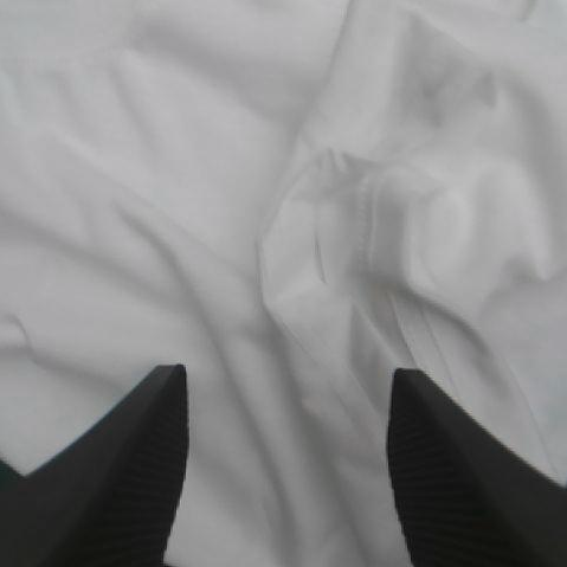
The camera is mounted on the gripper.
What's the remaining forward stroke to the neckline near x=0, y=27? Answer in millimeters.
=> 133mm.
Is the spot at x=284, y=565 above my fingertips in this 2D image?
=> No.
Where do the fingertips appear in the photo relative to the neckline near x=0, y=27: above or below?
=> Below.
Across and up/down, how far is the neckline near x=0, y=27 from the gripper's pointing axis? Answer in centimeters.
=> Left: 10.7cm; up: 7.5cm.
